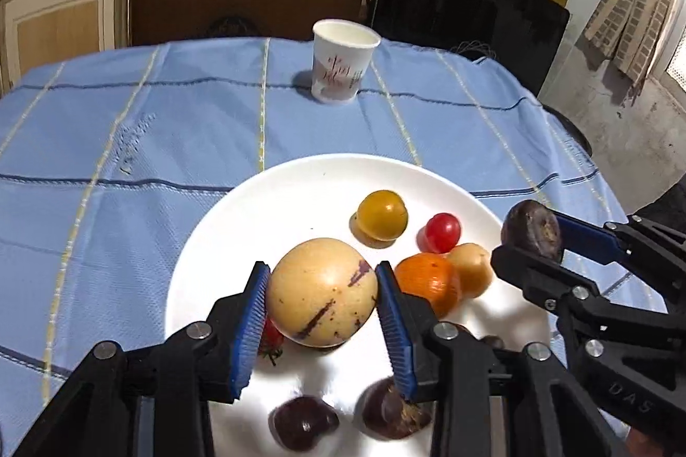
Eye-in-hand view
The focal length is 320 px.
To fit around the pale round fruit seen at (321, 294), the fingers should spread 4 centimeters.
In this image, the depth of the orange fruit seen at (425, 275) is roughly 18 centimeters.
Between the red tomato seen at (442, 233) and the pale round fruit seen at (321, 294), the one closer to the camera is the pale round fruit.
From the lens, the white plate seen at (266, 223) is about 22 centimeters away.
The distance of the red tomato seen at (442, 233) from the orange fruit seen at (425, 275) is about 5 centimeters.
